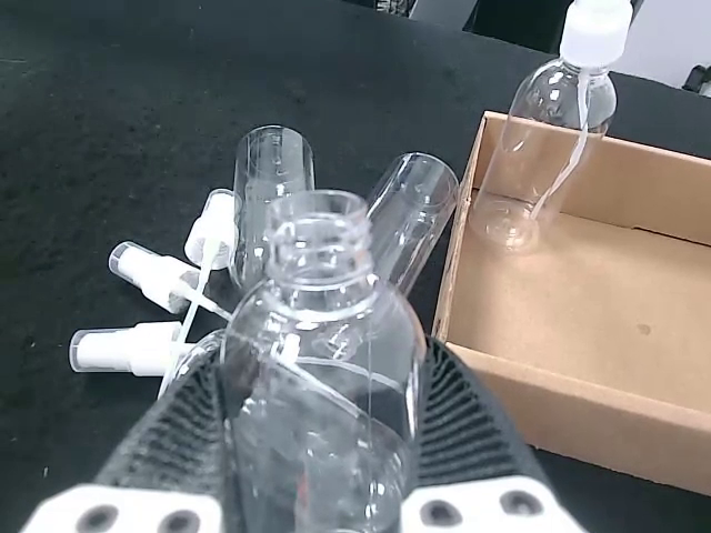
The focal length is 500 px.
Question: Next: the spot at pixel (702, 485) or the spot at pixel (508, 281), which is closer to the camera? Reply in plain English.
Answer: Going with the spot at pixel (702, 485).

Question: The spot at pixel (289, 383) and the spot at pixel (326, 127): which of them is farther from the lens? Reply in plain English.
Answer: The spot at pixel (326, 127) sits farther back.

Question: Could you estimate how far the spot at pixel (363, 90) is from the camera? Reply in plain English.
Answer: The camera is 395 millimetres from the spot at pixel (363, 90).

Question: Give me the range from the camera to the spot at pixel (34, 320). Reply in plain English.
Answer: Roughly 251 millimetres from the viewpoint.

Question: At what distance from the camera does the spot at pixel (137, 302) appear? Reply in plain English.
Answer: Around 261 millimetres.

